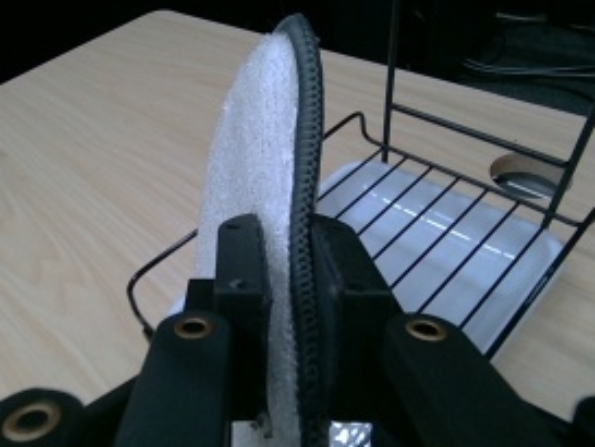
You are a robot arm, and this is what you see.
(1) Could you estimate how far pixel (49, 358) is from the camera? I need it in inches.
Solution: 10.4
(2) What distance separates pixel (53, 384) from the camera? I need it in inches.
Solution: 9.9
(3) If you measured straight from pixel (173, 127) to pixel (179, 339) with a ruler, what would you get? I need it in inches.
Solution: 15.2
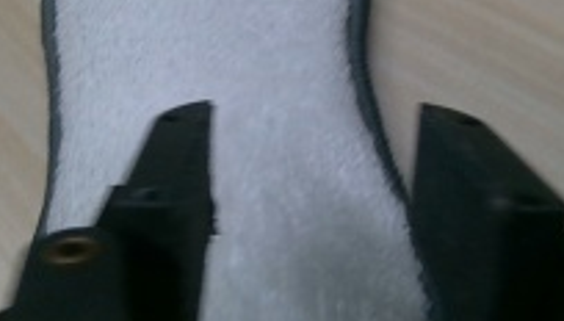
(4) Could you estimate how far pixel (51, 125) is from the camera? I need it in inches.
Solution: 6.6
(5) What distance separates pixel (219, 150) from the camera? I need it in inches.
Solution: 6.2
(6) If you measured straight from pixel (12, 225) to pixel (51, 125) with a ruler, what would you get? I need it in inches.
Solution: 1.1
